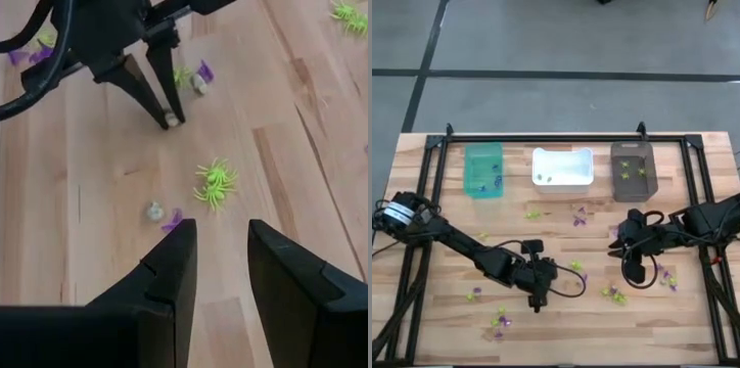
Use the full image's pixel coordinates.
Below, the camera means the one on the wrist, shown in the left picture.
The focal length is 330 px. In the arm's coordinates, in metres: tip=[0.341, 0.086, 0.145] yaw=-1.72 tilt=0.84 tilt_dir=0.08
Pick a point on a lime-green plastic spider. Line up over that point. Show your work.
Lime-green plastic spider: at (215, 188)
Spot straight below the gripper: (262, 294)
Offset right in the image ≈ -0.032 m
Offset up in the image ≈ 0.084 m
Image right, in the arm's axes = (cos(yaw), sin(yaw)) = (cos(-1.72), sin(-1.72)) = (-0.149, -0.989)
Image up, in the arm's axes = (-sin(yaw), cos(yaw)) = (0.989, -0.149)
Move = offset right × image right + offset up × image up = -0.032 × (-0.149, -0.989) + 0.084 × (0.989, -0.149) = (0.088, 0.019) m
Goal = tip + move = (0.341, 0.086) + (0.088, 0.019) = (0.429, 0.105) m
Distance to move = √(0.088² + 0.019²) = 0.090 m
Already lined up (within 0.02 m)? 0.090 ≥ 0.02, so no
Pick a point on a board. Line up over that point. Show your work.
Board: at (215, 128)
Spot straight below the gripper: (262, 294)
Offset right in the image ≈ -0.031 m
Offset up in the image ≈ 0.145 m
Image right, in the arm's axes = (cos(yaw), sin(yaw)) = (cos(-1.72), sin(-1.72)) = (-0.149, -0.989)
Image up, in the arm's axes = (-sin(yaw), cos(yaw)) = (0.989, -0.149)
Move = offset right × image right + offset up × image up = -0.031 × (-0.149, -0.989) + 0.145 × (0.989, -0.149) = (0.148, 0.009) m
Goal = tip + move = (0.341, 0.086) + (0.148, 0.009) = (0.489, 0.095) m
Distance to move = √(0.148² + 0.009²) = 0.148 m
Already lined up (within 0.02 m)? 0.148 ≥ 0.02, so no
